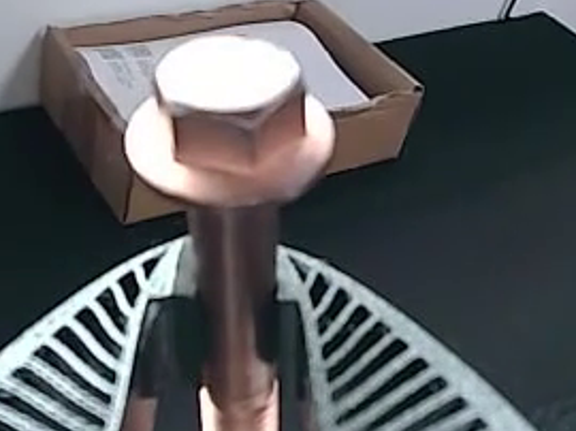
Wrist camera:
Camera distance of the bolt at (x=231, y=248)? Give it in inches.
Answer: 4.4 inches.
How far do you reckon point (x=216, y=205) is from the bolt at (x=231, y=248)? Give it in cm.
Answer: 0.8 centimetres.
